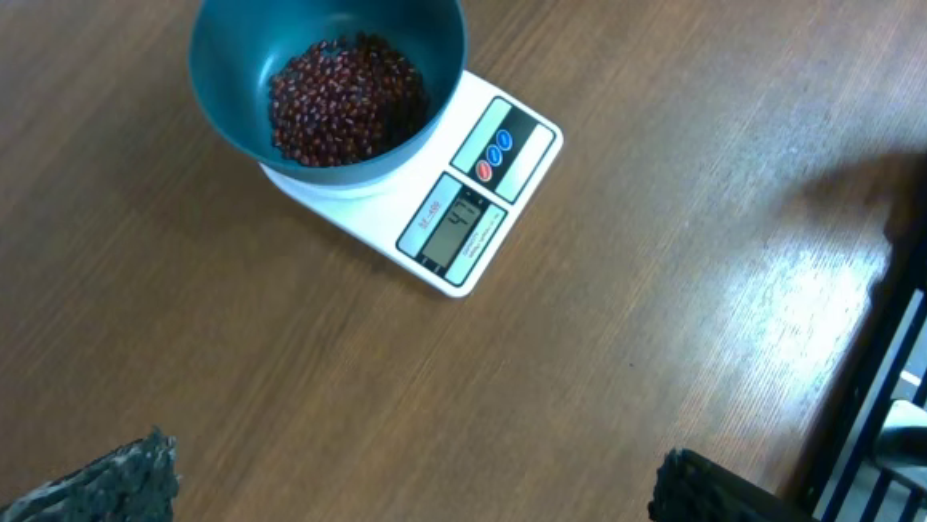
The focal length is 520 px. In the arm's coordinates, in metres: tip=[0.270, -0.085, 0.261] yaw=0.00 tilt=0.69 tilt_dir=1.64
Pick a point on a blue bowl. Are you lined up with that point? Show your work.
Blue bowl: at (253, 32)
Spot straight below the gripper: (442, 428)
Error right in the picture ~ -0.130 m
Error up in the picture ~ 0.262 m
Picture right, in the arm's axes = (cos(yaw), sin(yaw)) = (cos(0.00), sin(0.00)) = (1.000, 0.000)
Picture up, in the arm's axes = (-sin(yaw), cos(yaw)) = (0.000, 1.000)
Move = error right * picture right + error up * picture up = -0.130 * (1.000, 0.000) + 0.262 * (0.000, 1.000) = (-0.130, 0.262) m
Goal = tip + move = (0.270, -0.085) + (-0.130, 0.262) = (0.140, 0.177) m
Distance to move = sqrt((-0.130)**2 + 0.262**2) = 0.292 m
Lined up (within 0.02 m)? 0.292 >= 0.02, so no
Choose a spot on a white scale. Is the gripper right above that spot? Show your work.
White scale: at (434, 215)
Spot straight below the gripper: (442, 428)
Error right in the picture ~ -0.006 m
Error up in the picture ~ 0.148 m
Picture right, in the arm's axes = (cos(yaw), sin(yaw)) = (cos(0.00), sin(0.00)) = (1.000, 0.000)
Picture up, in the arm's axes = (-sin(yaw), cos(yaw)) = (0.000, 1.000)
Move = error right * picture right + error up * picture up = -0.006 * (1.000, 0.000) + 0.148 * (0.000, 1.000) = (-0.006, 0.148) m
Goal = tip + move = (0.270, -0.085) + (-0.006, 0.148) = (0.264, 0.063) m
Distance to move = sqrt((-0.006)**2 + 0.148**2) = 0.148 m
Lined up (within 0.02 m)? 0.148 >= 0.02, so no
